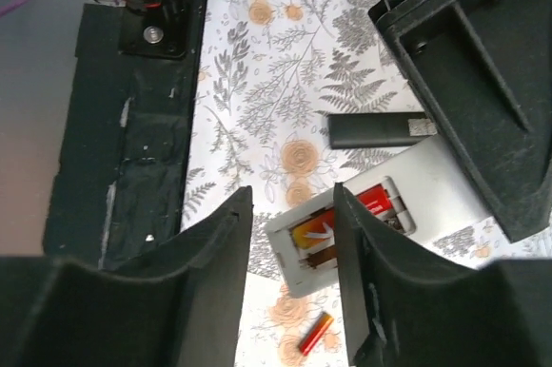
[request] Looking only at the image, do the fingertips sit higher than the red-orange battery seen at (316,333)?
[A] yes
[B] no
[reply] [A]
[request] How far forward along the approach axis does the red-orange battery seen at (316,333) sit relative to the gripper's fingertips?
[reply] 0.011 metres
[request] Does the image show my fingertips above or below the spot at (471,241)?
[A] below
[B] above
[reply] [B]
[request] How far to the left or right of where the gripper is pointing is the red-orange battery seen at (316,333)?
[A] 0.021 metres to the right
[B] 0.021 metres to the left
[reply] [A]
